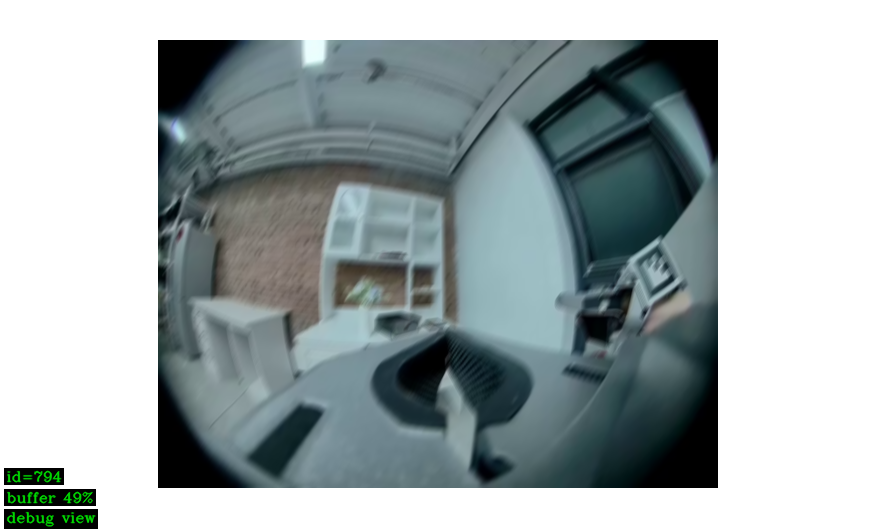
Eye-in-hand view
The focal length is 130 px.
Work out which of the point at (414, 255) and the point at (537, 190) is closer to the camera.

The point at (537, 190).

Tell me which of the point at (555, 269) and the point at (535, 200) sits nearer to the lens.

The point at (555, 269).

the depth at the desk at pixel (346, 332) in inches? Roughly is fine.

26 in.

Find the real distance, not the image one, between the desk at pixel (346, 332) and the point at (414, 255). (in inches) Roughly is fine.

35 in.

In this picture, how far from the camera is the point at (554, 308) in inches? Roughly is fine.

21 in.

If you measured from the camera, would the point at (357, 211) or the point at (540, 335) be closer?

The point at (540, 335).

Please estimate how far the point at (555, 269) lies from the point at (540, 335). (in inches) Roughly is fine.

15 in.

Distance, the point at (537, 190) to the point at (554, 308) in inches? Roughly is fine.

27 in.

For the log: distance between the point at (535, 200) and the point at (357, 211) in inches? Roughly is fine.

51 in.

